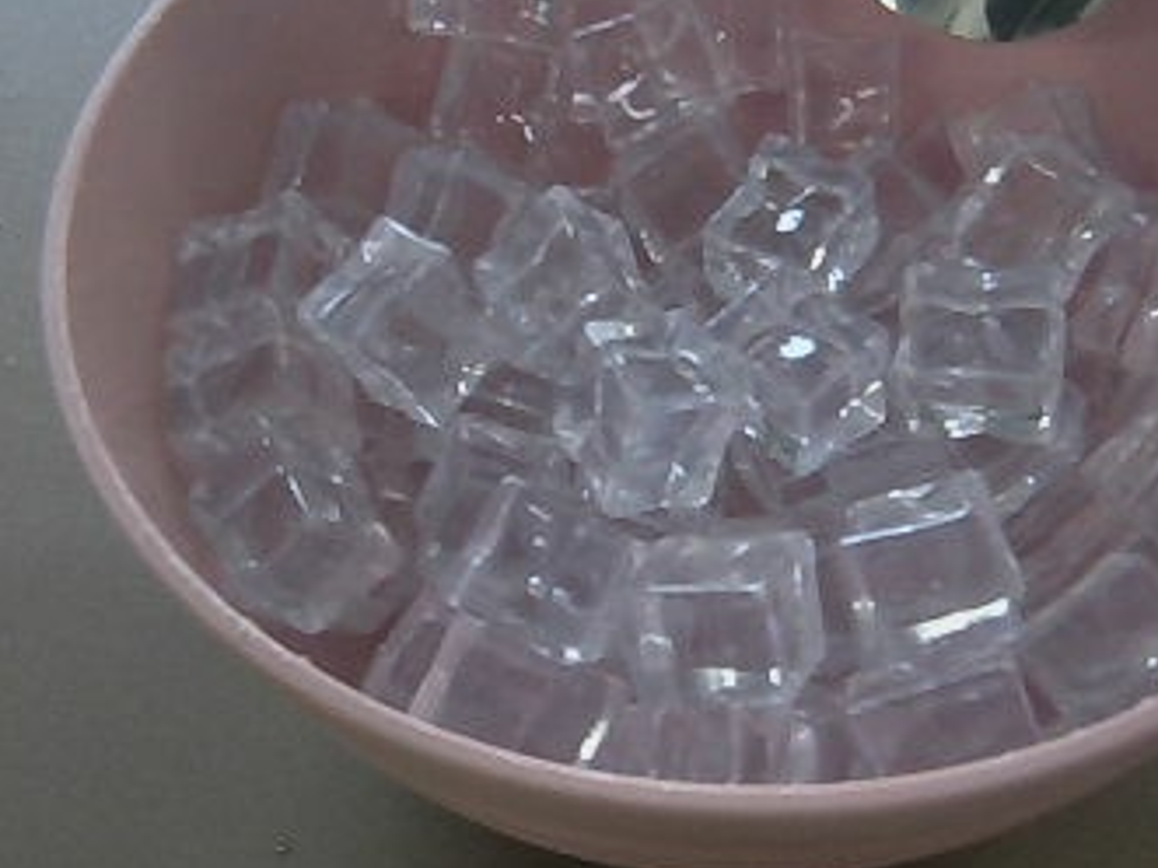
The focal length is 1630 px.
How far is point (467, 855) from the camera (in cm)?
27.9
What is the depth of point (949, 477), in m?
0.24
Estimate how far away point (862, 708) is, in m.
0.22
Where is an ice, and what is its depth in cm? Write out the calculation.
Location: (725, 610)
Edges: (631, 616), (820, 616)
Span in pixels = 820 − 631 = 189 px
True span ≈ 2.6 cm
Distance from the camera = focal length × true span / span in pixels = 1630 × 2.6 / 189 = 22.4 cm
